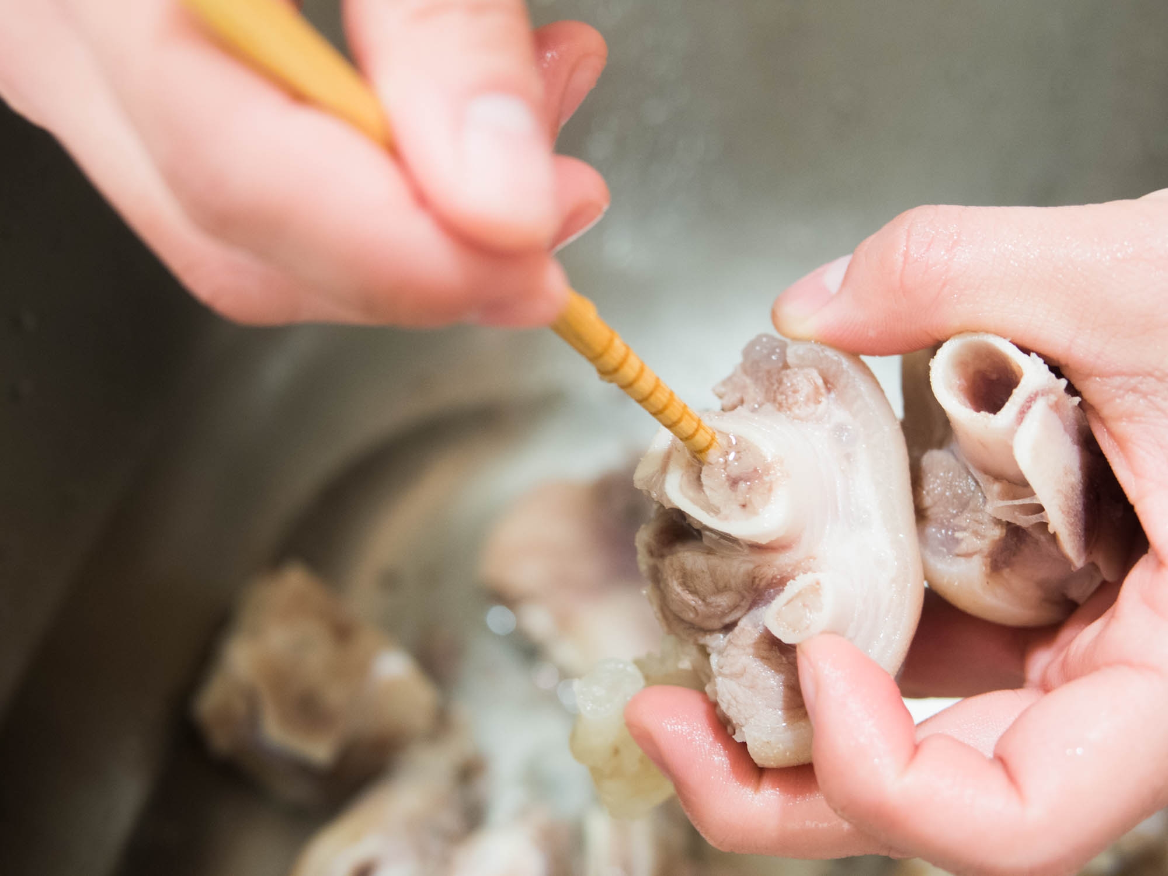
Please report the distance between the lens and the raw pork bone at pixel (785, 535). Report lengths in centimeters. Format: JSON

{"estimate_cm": 15.0}

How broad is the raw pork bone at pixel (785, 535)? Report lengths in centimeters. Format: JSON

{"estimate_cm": 3.9}

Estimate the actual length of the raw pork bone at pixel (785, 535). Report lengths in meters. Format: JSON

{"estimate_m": 0.062}

